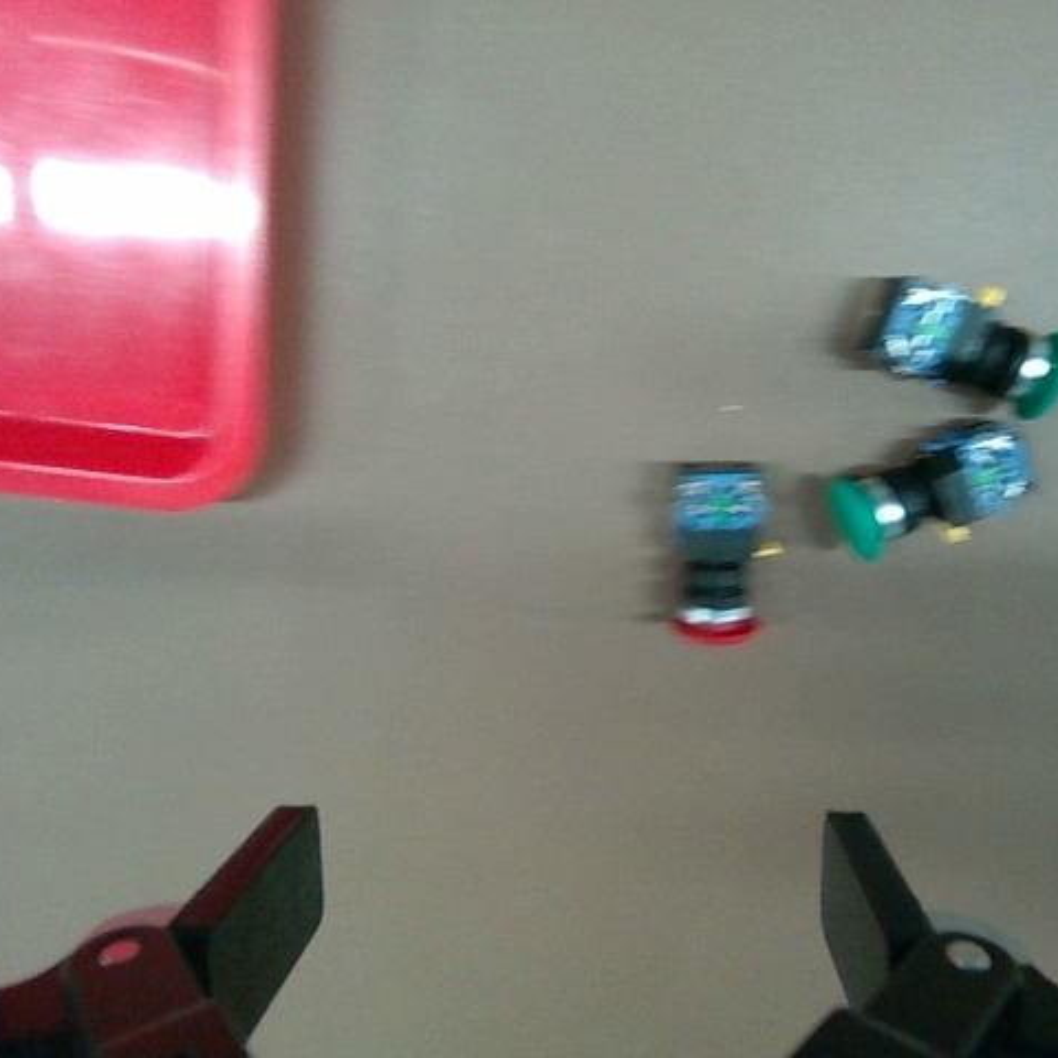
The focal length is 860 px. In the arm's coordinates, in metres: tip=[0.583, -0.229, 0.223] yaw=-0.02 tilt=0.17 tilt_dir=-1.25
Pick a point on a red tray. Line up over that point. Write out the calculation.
Red tray: pixel (93, 133)
Where the gripper would land: (573, 554)
Gap right in the image ≈ -0.177 m
Gap up in the image ≈ 0.175 m
Image right, in the arm's axes = (cos(yaw), sin(yaw)) = (cos(-0.02), sin(-0.02)) = (1.000, -0.020)
Image up, in the arm's axes = (-sin(yaw), cos(yaw)) = (0.020, 1.000)
Move = gap right × image right + gap up × image up = -0.177 × (1.000, -0.020) + 0.175 × (0.020, 1.000) = (-0.173, 0.179) m
Target = tip + move = (0.583, -0.229) + (-0.173, 0.179) = (0.410, -0.050) m
Length of the move = √((-0.173)² + 0.179²) = 0.249 m
Lined up to begin with (within 0.02 m)? 0.249 ≥ 0.02, so no
